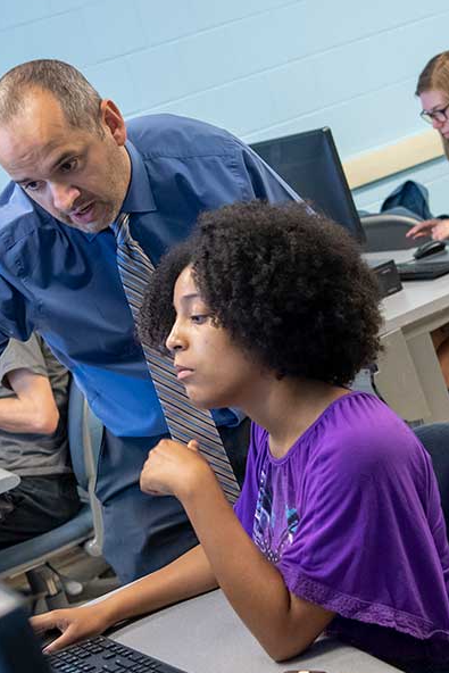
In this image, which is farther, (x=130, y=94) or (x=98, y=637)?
(x=130, y=94)

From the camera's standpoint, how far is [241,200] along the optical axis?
190 cm

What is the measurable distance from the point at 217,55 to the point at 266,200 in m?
3.16

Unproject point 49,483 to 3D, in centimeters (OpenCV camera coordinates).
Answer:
(-46, 39, 307)

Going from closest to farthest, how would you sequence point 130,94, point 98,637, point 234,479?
point 98,637 < point 234,479 < point 130,94

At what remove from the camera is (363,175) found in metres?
5.05

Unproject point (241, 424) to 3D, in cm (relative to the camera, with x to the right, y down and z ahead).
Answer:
(3, 15, 197)

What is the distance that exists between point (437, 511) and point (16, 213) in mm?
885

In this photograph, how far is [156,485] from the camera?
1.46m

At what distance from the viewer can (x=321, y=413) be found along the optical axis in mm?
1496

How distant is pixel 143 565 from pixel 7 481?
2.95 ft

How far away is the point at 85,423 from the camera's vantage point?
116 inches

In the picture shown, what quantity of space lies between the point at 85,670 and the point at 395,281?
2055 mm

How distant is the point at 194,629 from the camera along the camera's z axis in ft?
5.05

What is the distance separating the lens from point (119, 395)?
2.01 metres

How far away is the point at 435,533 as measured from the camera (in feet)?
4.69

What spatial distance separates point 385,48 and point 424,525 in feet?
13.3

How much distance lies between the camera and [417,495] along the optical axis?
140cm

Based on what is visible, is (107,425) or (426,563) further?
(107,425)

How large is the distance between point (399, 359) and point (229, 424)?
120cm

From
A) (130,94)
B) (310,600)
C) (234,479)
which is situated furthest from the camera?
(130,94)

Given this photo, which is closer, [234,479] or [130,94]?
[234,479]

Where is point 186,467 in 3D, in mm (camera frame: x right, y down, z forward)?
(-46, 161, 1428)
